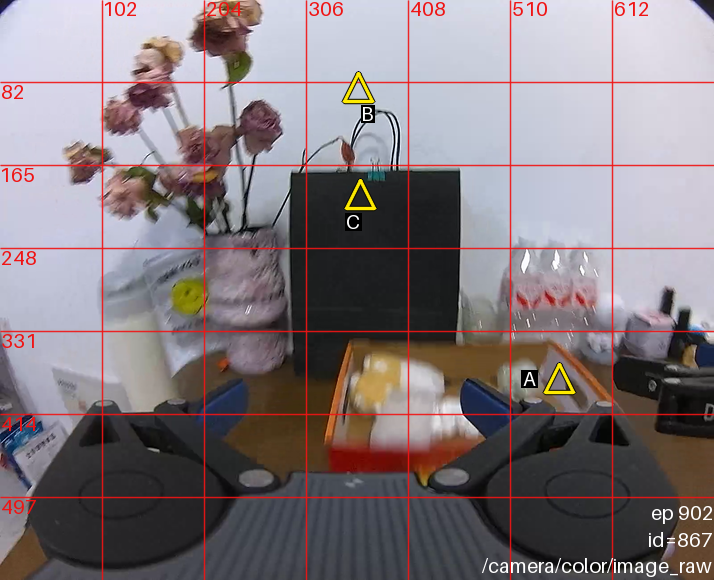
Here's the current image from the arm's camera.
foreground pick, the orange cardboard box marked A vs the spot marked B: The orange cardboard box marked A
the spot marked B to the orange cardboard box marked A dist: 22.8 in
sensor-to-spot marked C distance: 18.3 in
